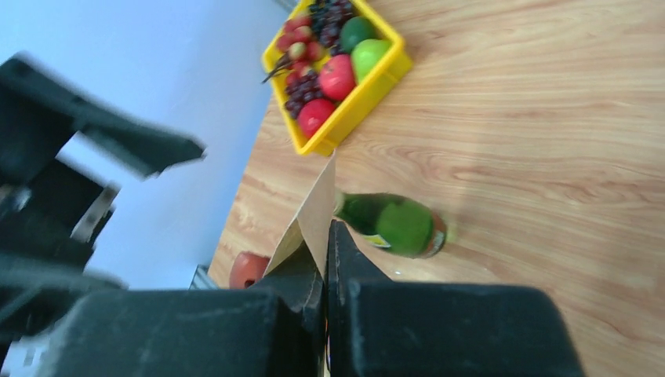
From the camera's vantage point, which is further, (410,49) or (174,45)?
(174,45)

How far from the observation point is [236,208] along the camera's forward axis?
0.82 meters

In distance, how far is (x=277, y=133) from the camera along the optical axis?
77.8 centimetres

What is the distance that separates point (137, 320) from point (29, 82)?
0.782ft

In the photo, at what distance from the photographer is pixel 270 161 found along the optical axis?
0.77 metres

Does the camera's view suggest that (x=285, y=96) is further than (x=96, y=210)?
Yes

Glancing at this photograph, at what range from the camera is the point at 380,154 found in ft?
1.74

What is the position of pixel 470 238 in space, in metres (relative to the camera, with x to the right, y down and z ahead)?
(0.166, 0.061, 0.394)

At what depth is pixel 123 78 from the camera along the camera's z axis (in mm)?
694

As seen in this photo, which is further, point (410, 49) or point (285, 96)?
point (285, 96)

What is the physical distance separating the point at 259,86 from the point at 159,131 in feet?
2.35

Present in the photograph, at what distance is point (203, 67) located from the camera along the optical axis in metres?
0.79

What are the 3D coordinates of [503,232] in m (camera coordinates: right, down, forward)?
(0.192, 0.050, 0.369)

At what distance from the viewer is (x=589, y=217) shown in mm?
317

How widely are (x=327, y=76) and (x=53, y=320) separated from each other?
49.6 centimetres

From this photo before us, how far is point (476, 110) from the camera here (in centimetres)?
43.3

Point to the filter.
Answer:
(317, 210)

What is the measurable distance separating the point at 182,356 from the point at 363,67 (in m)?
0.54
